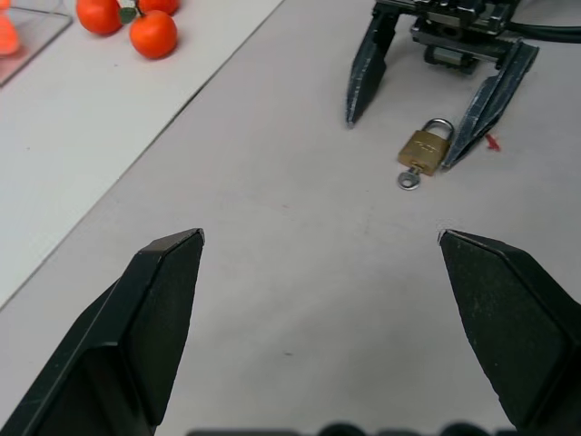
what is distance between pixel column 457, row 244 and the key located at column 409, row 180
Answer in cm. Number only.
12.3
what is distance between pixel column 45, row 268 and the padlock located at column 425, row 148
Answer in cm. Number only.
25.2
what is distance between pixel column 392, row 178 and pixel column 516, row 331
Answer in cm. Number only.
15.3
what is distance between pixel column 360, row 365 and pixel column 515, row 300
Answer in cm. Number only.
10.2
Pixel column 515, row 300 and the key located at column 409, row 180: which is further from the camera?
key located at column 409, row 180
What depth would a depth sensor at the camera report for the padlock located at column 425, row 148 in cm? Number only.
21.1
Camera distance of pixel column 342, row 298 in cm? Number only.
18.3
Would pixel column 457, row 244 be more than 6 cm from the camera in this shot? Write 1 for yes and 0 for no.
1
